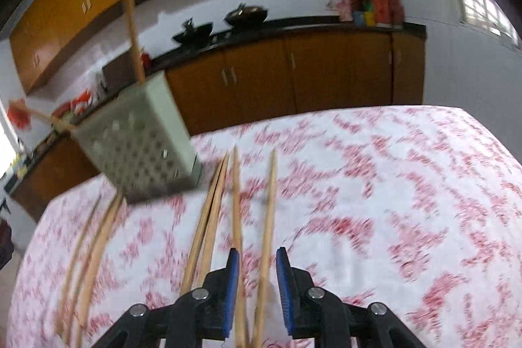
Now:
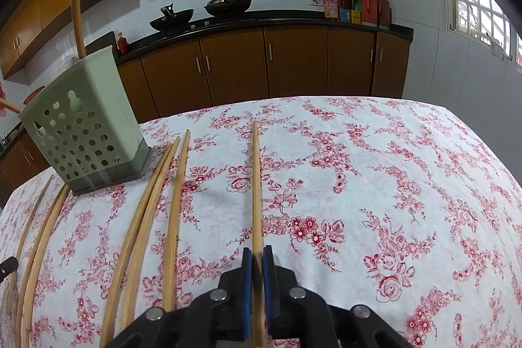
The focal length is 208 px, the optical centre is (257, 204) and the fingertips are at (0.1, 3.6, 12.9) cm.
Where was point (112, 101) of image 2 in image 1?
[170, 121]
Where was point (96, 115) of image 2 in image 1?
[157, 134]
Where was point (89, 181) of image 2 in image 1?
[147, 192]
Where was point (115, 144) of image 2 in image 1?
[175, 159]
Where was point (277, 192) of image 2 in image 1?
[319, 199]
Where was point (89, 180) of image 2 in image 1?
[146, 191]
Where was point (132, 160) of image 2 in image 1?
[190, 173]
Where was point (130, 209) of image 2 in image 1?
[193, 216]
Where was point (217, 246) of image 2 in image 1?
[275, 243]
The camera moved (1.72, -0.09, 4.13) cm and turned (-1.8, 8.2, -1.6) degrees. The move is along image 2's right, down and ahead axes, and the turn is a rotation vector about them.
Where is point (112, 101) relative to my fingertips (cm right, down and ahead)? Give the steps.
Match in image 1: (170, 121)
Lens distortion: too large to triangulate
Estimated depth ~ 14.4 cm
Right of the camera ~ -13.8 cm
Down from the camera ~ -9.8 cm
Offset = (right, down, depth) - fingertips = (-13.8, -9.8, 14.4) - (0.1, 3.6, 12.9) = (-13.9, -13.4, 1.5) cm
If I closed now, would that point be between the fingertips? no
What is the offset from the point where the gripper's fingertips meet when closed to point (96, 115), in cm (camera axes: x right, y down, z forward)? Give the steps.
Match in image 1: (157, 134)
Lens distortion: too large to triangulate
Estimated depth ~ 13.4 cm
Right of the camera ~ -14.7 cm
Down from the camera ~ -8.1 cm
Offset = (right, down, depth) - fingertips = (-14.7, -8.1, 13.4) - (0.1, 3.6, 12.9) = (-14.8, -11.7, 0.5) cm
If I closed now, would that point be between the fingertips? no
